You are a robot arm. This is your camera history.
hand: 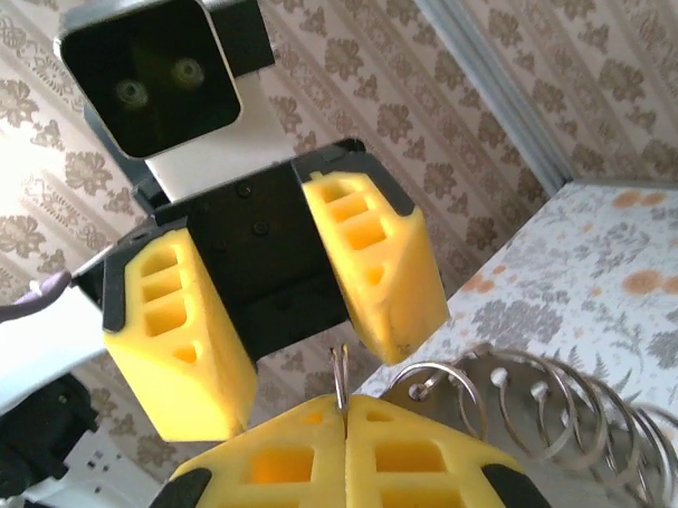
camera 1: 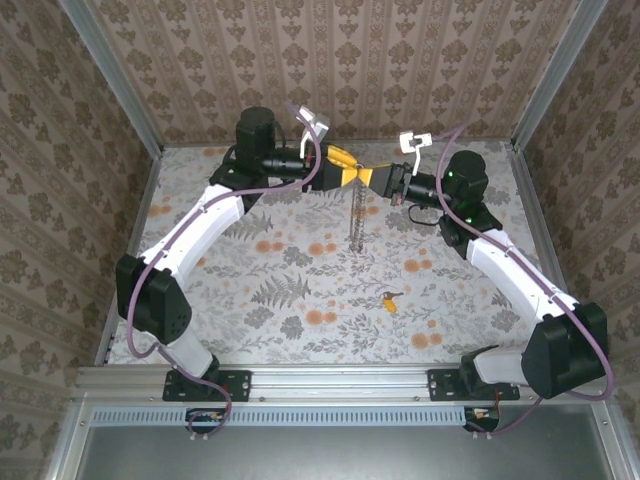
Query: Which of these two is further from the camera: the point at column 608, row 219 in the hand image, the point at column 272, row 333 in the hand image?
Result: The point at column 608, row 219 in the hand image
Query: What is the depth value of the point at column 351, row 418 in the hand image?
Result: 78 mm
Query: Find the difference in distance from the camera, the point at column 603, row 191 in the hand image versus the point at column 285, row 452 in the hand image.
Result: 627 mm
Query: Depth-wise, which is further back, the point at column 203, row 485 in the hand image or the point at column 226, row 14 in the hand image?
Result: The point at column 226, row 14 in the hand image
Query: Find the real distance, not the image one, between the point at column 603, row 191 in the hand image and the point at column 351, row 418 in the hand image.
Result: 764 mm
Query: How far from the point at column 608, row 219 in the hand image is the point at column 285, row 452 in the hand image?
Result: 706 mm
